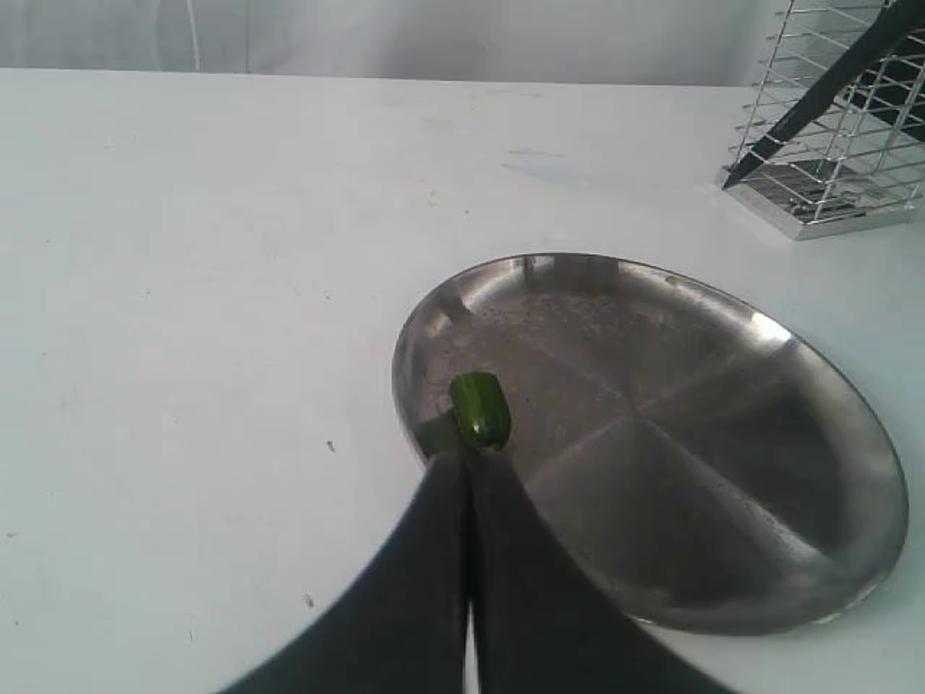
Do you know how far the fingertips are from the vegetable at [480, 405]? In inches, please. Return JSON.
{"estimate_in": 8.3}
